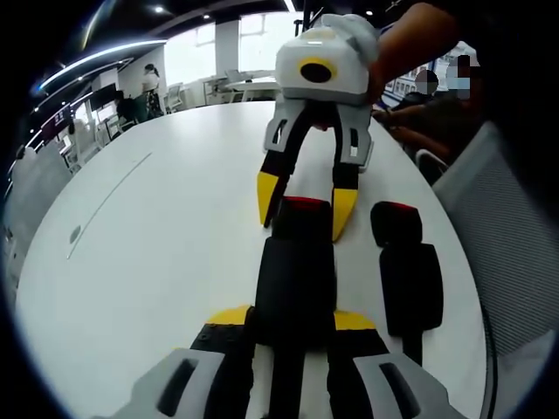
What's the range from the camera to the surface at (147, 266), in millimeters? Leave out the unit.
140
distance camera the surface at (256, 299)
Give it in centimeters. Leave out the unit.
10.6
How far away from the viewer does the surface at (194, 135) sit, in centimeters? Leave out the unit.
35.2
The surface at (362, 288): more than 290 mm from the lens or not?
nope
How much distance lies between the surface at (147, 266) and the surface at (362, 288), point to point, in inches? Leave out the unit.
7.9
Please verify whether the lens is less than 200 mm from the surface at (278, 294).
yep
